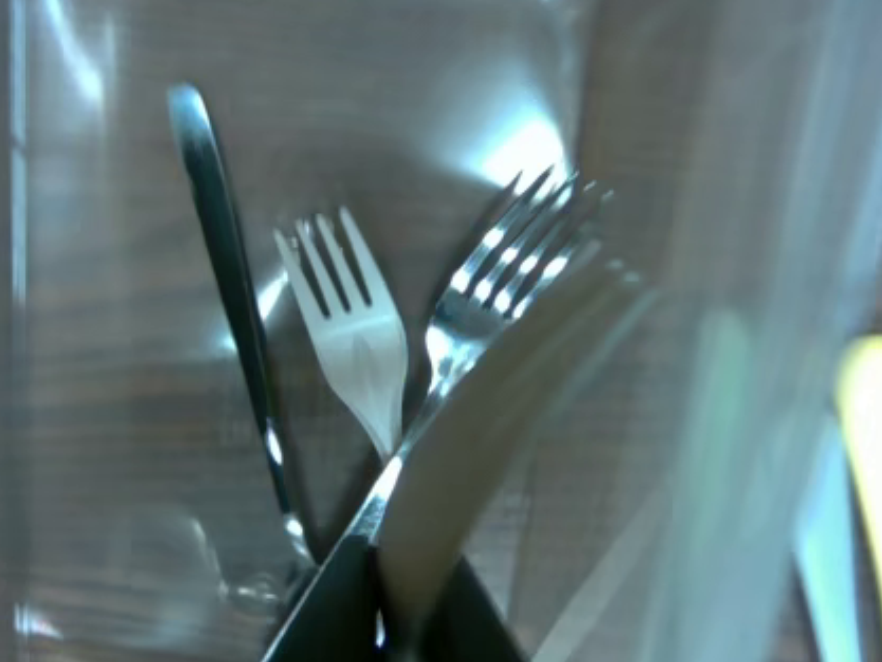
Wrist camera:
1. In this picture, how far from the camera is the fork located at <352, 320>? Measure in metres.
About 0.203 metres.
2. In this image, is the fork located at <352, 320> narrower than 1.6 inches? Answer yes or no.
yes
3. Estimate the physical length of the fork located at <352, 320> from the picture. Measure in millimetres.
Estimated 71 millimetres.
